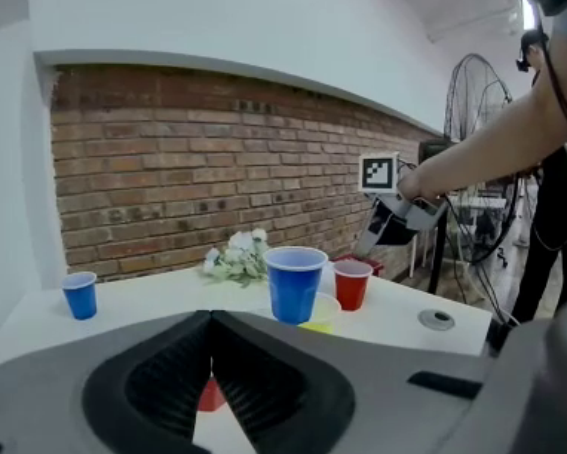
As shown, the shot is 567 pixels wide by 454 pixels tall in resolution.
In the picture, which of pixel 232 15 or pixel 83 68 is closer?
pixel 83 68

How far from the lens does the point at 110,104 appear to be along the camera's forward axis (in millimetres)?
515

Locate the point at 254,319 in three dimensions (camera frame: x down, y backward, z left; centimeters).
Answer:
(4.3, -10.2, 1.2)

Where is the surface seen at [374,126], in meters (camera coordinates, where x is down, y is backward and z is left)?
(-0.702, -1.585, -0.697)

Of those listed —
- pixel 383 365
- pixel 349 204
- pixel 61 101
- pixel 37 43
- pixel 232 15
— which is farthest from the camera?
pixel 349 204

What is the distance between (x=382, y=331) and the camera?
0.361 meters

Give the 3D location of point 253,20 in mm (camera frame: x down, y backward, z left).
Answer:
(-786, -656, 57)

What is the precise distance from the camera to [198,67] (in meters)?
0.635

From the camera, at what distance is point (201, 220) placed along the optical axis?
79.9 centimetres

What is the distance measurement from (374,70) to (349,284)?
1.441m

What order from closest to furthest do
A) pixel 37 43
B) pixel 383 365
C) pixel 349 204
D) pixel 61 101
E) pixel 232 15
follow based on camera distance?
pixel 383 365 → pixel 37 43 → pixel 61 101 → pixel 232 15 → pixel 349 204

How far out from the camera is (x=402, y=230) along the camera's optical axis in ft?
1.399

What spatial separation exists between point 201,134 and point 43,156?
554mm

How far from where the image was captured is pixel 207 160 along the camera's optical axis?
0.782 meters

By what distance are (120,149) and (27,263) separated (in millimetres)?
456

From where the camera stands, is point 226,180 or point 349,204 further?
point 349,204

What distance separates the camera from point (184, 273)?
0.549 meters

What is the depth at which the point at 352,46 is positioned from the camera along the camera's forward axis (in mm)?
1082

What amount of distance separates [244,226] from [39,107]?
860 millimetres

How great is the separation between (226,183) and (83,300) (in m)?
0.659

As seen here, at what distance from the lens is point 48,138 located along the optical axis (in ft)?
1.282

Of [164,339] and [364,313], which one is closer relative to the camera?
[164,339]

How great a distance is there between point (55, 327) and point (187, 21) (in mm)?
912
